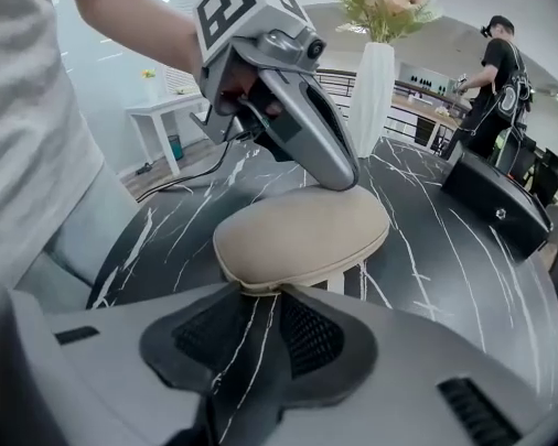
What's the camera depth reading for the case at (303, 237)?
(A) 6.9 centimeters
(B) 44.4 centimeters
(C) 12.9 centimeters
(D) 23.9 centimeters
C
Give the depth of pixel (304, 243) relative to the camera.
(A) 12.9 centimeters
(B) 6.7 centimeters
A
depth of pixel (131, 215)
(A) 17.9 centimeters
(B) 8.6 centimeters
A
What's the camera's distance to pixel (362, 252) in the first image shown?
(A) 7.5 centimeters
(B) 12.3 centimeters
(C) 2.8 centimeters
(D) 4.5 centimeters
B
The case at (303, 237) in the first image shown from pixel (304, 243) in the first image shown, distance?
0.5 centimeters.
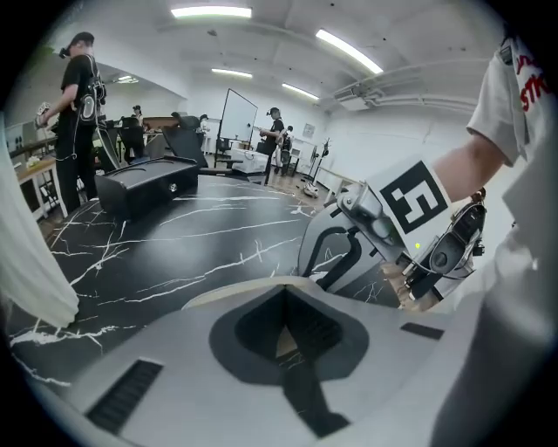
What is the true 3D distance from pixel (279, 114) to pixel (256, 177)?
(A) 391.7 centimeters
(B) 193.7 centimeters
B
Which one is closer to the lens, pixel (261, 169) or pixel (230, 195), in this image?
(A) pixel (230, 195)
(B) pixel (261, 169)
A
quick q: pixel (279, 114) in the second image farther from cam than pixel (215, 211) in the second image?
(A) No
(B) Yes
B
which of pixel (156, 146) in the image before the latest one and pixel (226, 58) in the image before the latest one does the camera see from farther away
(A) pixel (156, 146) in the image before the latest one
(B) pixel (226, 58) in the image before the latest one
A
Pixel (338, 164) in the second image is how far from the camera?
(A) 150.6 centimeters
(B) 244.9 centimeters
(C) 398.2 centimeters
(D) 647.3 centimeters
C
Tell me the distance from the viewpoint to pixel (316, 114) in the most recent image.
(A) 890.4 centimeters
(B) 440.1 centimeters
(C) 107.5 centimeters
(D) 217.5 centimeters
B
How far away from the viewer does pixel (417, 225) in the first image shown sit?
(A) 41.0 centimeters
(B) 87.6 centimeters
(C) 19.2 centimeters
C
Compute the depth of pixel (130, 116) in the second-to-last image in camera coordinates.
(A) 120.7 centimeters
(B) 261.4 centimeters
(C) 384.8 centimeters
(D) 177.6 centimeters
A
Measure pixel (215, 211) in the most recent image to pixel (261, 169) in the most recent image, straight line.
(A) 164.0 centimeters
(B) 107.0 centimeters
A
